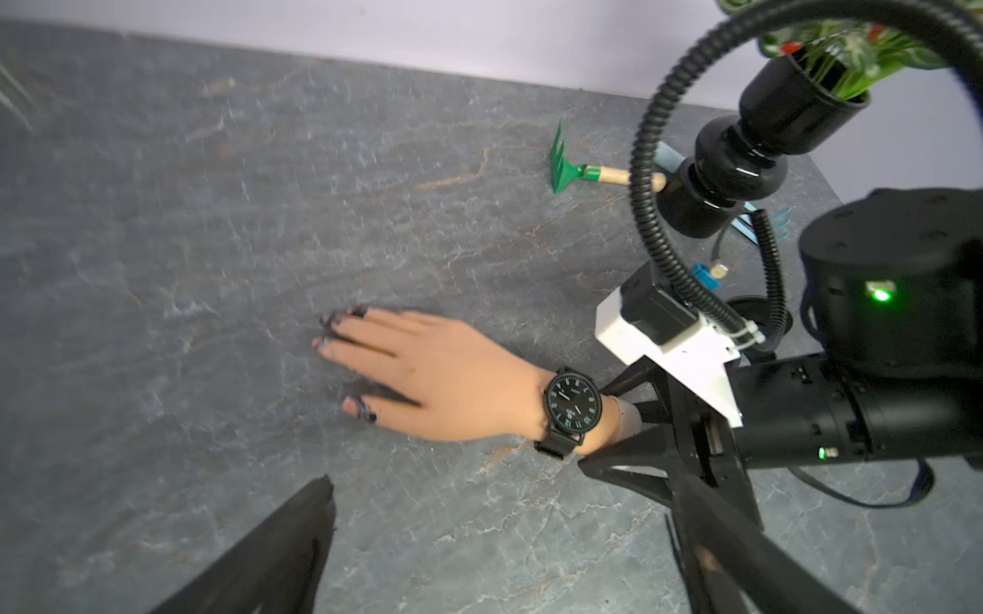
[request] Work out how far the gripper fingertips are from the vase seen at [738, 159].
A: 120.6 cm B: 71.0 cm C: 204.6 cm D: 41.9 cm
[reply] D
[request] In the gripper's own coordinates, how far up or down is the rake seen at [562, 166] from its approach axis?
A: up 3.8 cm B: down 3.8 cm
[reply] A
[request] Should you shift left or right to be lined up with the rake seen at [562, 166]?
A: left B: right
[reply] B
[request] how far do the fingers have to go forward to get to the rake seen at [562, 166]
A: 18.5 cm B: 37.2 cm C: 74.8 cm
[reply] B
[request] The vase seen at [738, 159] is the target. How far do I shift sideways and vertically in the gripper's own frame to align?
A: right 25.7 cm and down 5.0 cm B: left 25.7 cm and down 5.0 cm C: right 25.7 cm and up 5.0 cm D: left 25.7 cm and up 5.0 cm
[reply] C
